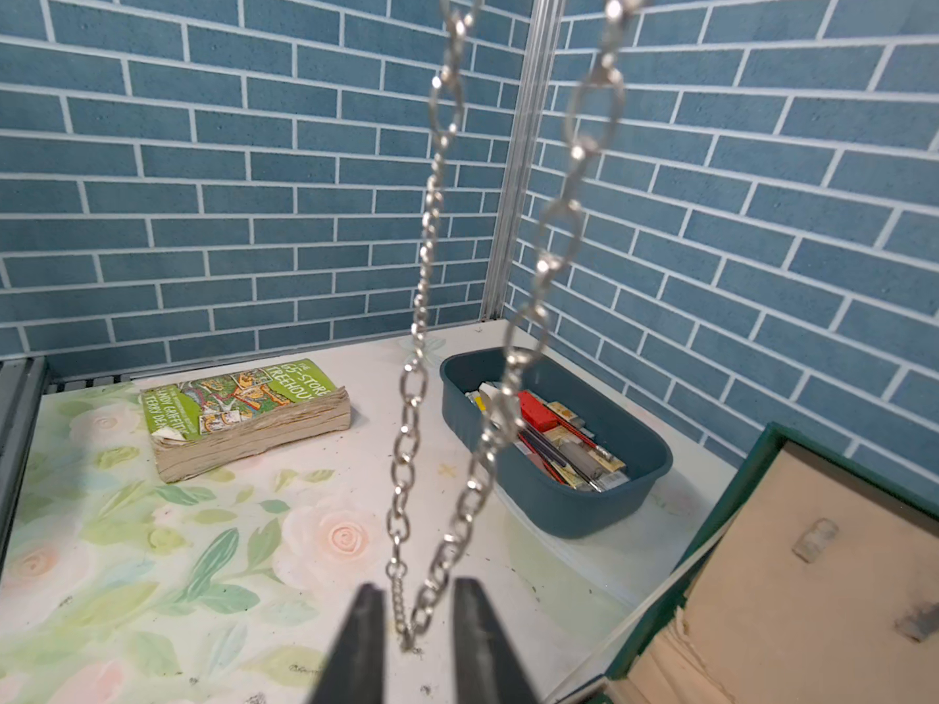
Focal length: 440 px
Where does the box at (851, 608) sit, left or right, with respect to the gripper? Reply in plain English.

The lateral correction needed for the box at (851, 608) is to the right.

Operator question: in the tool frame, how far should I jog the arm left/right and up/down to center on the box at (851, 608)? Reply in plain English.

In the tool frame, pointing the fingers straight at the box at (851, 608) calls for a shift of 20.8cm right and 10.8cm down.

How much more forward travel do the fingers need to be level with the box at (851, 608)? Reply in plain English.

In the gripper's forward direction, the gap from the tips to the box at (851, 608) measures 7.4cm.

